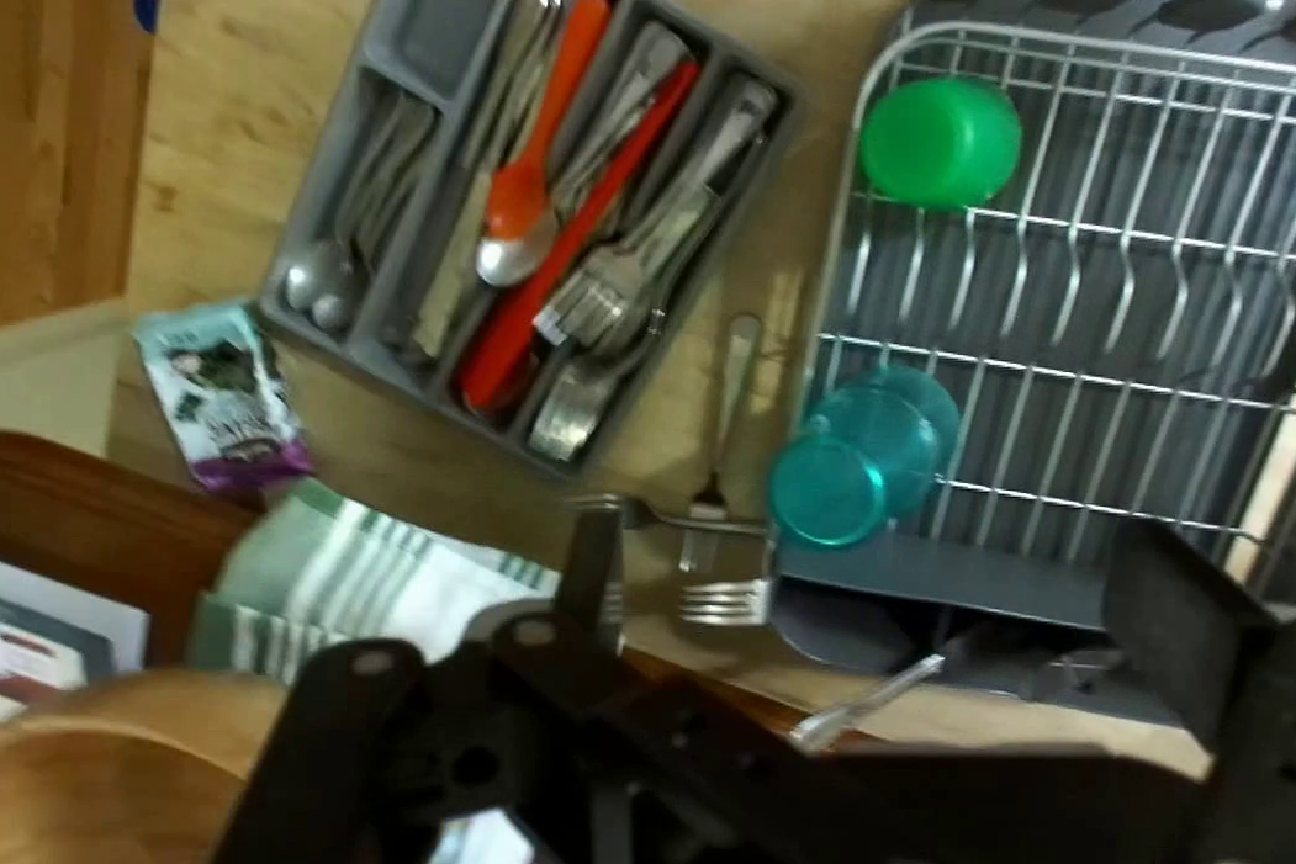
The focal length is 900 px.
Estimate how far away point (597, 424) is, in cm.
64.0
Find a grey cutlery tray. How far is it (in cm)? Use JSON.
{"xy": [427, 38], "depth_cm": 58.1}
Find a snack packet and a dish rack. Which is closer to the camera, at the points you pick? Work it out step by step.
Snack packet: at (207, 355), depth ≈ 63.5 cm
Dish rack: at (1167, 316), depth ≈ 55.0 cm
Compare the depths: 55.0 < 63.5
Answer: dish rack
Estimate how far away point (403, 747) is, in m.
0.102
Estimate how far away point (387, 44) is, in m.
0.565
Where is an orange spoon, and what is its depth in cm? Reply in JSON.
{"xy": [519, 220], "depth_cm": 58.3}
